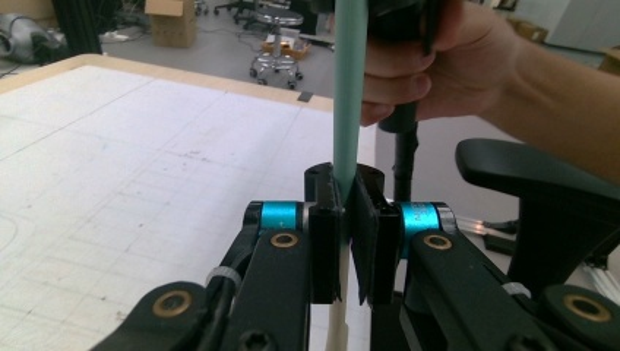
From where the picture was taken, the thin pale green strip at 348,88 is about 84 millimetres away.
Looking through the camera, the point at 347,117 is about 88 millimetres away.
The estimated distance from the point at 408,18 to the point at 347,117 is 110 millimetres.
